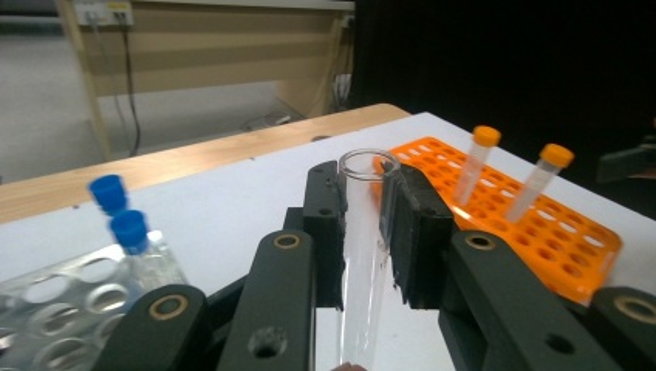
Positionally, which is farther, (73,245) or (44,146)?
(44,146)

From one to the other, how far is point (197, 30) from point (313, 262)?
1.60 metres

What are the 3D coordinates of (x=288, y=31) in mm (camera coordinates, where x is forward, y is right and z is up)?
(1669, -196, 768)

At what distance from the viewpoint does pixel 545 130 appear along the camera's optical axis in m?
1.06

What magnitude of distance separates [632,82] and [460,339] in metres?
1.14

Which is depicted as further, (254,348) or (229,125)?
(229,125)

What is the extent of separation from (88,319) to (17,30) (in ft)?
13.50

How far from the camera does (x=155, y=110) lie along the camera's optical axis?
2010 mm

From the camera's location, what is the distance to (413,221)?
3.16 inches

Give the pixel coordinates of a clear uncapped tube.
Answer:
[364, 232]

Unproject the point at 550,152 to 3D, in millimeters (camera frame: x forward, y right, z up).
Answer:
(287, 191, 29)

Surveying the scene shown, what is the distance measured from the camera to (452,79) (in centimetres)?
129.2

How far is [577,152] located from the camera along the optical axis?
1.00m

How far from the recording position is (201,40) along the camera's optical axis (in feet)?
4.77

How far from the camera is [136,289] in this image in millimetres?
186

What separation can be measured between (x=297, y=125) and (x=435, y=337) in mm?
423

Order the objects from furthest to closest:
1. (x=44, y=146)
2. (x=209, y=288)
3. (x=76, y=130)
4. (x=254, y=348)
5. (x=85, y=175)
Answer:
(x=76, y=130)
(x=44, y=146)
(x=85, y=175)
(x=209, y=288)
(x=254, y=348)

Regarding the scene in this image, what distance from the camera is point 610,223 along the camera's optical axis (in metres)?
0.44
